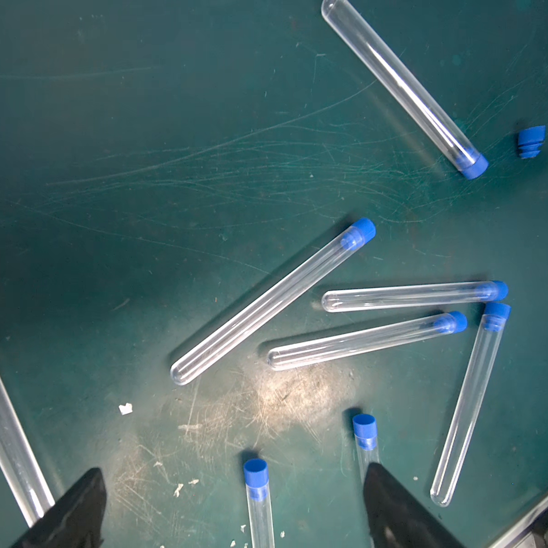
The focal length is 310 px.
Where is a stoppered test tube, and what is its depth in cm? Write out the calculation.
Position in the image: (496, 313)
Edge pixels: (437, 504), (499, 302)
Size in the image = √((499 - 437)² + (504 - 302)²) = 211 px
True size ≈ 16.3 cm
Depth = focal length × true size / size in the image = 310 × 16.3 / 211 = 23.9 cm
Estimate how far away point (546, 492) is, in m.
0.291
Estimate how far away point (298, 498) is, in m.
0.216
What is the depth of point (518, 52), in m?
0.242
